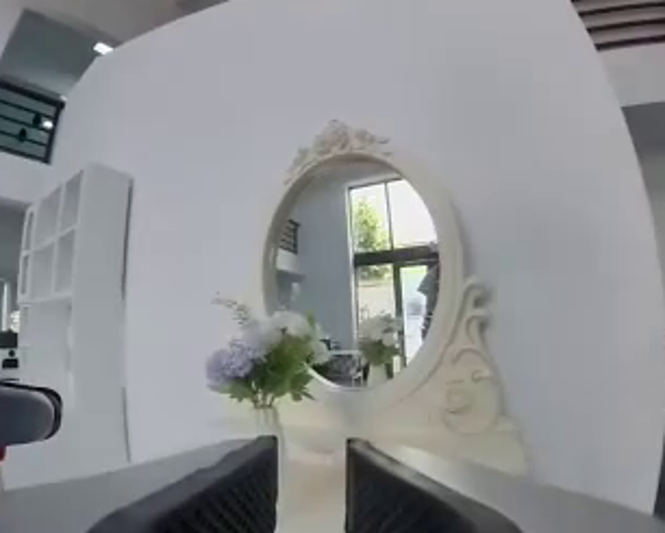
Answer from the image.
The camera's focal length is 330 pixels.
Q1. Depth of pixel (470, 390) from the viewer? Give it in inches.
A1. Close to 23.6 inches.

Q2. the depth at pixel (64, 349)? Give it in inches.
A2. 63.6 inches, roughly.

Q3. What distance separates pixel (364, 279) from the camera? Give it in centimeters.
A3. The depth is 77.8 centimeters.

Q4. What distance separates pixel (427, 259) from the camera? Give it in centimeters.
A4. Estimated at 70.8 centimeters.

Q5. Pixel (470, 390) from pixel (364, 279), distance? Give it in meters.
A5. About 0.340 meters.

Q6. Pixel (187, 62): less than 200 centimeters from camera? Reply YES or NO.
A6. YES

